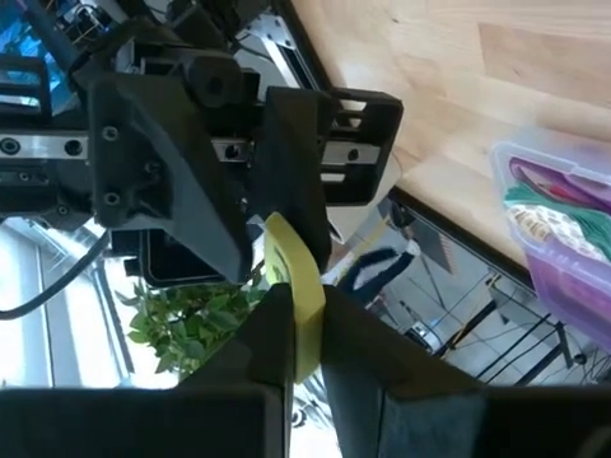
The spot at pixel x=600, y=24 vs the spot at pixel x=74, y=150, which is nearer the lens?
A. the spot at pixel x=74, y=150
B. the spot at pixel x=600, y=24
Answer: A.
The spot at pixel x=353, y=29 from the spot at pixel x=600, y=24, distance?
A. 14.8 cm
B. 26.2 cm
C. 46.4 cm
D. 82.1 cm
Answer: B.
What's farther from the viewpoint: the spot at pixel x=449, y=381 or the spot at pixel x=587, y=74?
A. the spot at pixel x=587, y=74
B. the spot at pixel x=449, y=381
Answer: A.
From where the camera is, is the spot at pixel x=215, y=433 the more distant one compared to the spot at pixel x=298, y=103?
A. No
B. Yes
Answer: A.
